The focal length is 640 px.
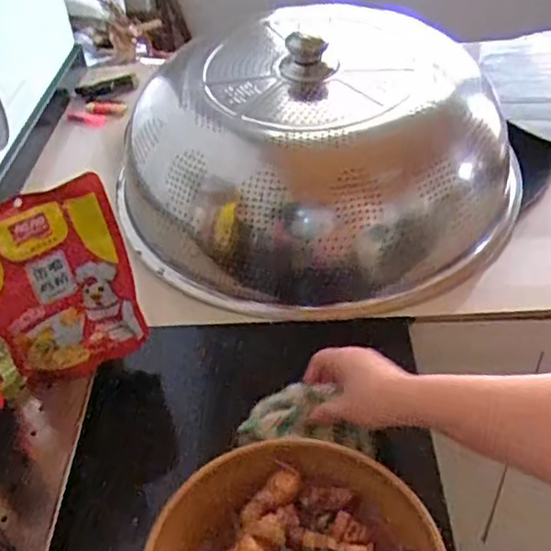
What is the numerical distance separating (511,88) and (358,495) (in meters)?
0.846

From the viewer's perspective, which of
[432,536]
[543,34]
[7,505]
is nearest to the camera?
[432,536]

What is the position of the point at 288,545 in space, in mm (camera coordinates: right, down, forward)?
(10, 207, 489)

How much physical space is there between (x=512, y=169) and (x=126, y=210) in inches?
22.28

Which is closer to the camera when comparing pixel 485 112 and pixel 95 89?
pixel 485 112

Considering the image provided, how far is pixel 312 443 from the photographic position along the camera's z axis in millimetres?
543

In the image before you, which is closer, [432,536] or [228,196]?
[432,536]

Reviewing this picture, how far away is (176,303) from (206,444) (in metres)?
0.176

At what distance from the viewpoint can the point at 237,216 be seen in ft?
2.473

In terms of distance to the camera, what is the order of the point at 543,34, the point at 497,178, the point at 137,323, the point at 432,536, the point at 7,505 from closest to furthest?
1. the point at 432,536
2. the point at 7,505
3. the point at 137,323
4. the point at 497,178
5. the point at 543,34

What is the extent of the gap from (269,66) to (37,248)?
1.393 feet

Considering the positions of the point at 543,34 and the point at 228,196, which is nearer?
the point at 228,196

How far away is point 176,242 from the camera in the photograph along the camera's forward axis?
827mm

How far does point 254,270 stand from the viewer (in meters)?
0.816

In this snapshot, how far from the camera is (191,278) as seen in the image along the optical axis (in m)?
0.805

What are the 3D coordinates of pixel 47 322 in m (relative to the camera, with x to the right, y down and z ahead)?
(-0.232, 0.048, 0.641)

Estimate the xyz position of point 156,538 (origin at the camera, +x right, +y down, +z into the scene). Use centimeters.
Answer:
(-9.5, 20.9, 50.5)

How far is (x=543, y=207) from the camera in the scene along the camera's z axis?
3.004ft

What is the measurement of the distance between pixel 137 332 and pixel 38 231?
161mm

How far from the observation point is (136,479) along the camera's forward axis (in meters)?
0.745

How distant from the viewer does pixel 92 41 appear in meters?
1.650

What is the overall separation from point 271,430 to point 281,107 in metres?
0.389

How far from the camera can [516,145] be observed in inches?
37.93
